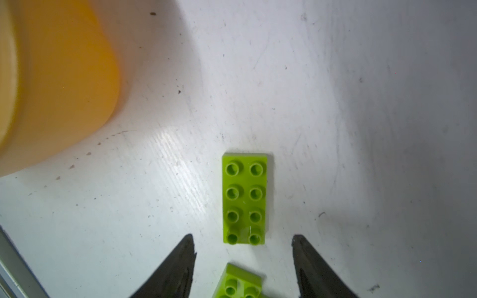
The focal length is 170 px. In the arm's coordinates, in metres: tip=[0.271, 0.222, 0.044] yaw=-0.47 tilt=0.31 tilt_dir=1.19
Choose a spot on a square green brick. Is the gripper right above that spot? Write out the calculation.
Square green brick: at (239, 283)
Spot straight below the gripper: (240, 216)
Offset right in the image ~ -0.001 m
Offset up in the image ~ -0.056 m
Image right, in the arm's axes = (cos(yaw), sin(yaw)) = (cos(-0.47), sin(-0.47)) = (0.892, -0.453)
Image up, in the arm's axes = (-sin(yaw), cos(yaw)) = (0.453, 0.892)
Move = offset right * image right + offset up * image up = -0.001 * (0.892, -0.453) + (-0.056) * (0.453, 0.892) = (-0.026, -0.049) m
Target = tip + move = (0.271, 0.222) + (-0.026, -0.049) = (0.245, 0.173) m
Length of the move = sqrt((-0.026)**2 + (-0.049)**2) = 0.055 m
Lined up (within 0.02 m)? 0.055 >= 0.02, so no
